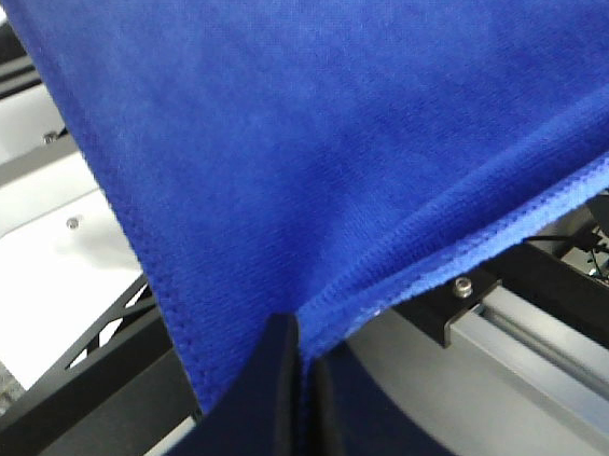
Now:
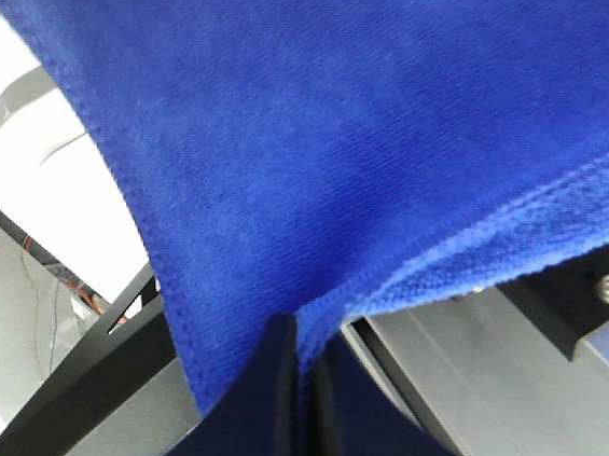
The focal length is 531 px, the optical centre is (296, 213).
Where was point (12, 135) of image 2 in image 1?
out of view
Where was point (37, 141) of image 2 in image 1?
out of view
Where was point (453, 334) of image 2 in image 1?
hidden
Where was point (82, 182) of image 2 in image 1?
[25, 266]
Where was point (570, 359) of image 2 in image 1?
[443, 345]
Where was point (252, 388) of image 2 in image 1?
on the gripper
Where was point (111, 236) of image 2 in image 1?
[44, 323]
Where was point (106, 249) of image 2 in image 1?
[36, 337]
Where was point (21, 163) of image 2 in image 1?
out of view
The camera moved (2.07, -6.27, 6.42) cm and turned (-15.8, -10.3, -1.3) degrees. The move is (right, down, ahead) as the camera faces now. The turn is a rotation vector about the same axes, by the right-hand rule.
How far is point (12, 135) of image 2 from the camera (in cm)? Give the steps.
Match in image 1: out of view, so can't triangulate
Depth by eye ≈ 36.1 cm
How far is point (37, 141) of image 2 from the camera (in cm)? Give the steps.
Match in image 1: out of view, so can't triangulate
Depth by eye ≈ 36.8 cm
